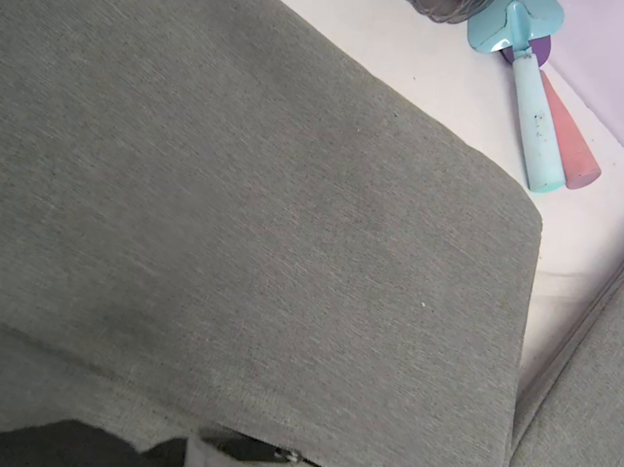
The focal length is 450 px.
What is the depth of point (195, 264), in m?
0.198
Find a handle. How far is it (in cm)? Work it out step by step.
Location: (544, 167)
Opposite edges: (520, 50), (548, 191)
Size in the image = √((548 - 520)² + (191 - 50)²) = 144 px
Actual size ≈ 11.2 cm
Distance = focal length · actual size / size in the image = 450 · 11.2 / 144 = 35.0 cm
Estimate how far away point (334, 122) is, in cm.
25.1
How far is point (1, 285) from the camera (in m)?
0.167
